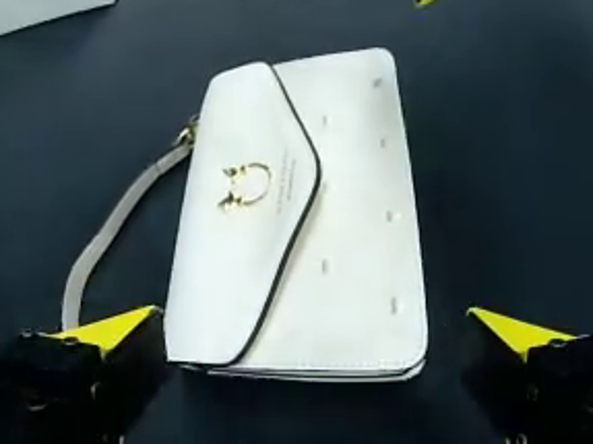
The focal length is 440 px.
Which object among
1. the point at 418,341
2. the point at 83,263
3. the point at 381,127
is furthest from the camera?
the point at 83,263

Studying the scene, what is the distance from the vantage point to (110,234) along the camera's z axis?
0.303 metres

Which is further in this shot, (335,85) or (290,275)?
(335,85)

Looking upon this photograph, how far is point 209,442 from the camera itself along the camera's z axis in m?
0.235

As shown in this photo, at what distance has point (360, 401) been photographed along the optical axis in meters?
0.234

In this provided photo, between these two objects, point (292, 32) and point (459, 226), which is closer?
point (459, 226)

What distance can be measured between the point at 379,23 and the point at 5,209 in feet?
1.277

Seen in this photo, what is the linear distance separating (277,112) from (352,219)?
0.285 feet

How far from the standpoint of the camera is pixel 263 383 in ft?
0.810

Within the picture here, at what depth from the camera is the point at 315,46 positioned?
36.6cm

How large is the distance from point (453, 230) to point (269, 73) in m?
0.160

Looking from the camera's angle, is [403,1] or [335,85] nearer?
[335,85]

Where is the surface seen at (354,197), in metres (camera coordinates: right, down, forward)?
(0.030, -0.013, 0.229)

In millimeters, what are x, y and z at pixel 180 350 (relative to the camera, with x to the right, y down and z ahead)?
(-60, 67, 216)

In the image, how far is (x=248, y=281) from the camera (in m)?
0.219

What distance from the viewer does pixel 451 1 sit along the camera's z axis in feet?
1.215

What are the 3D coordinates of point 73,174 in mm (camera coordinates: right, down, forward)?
(-194, -36, 344)

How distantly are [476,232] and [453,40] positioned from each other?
0.610 feet

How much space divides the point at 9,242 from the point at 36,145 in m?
0.104

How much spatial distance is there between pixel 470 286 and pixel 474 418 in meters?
0.082

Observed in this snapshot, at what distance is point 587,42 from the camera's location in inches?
12.67

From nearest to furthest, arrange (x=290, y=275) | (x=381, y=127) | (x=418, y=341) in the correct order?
(x=418, y=341), (x=290, y=275), (x=381, y=127)

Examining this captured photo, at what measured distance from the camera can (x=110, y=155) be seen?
34.6cm
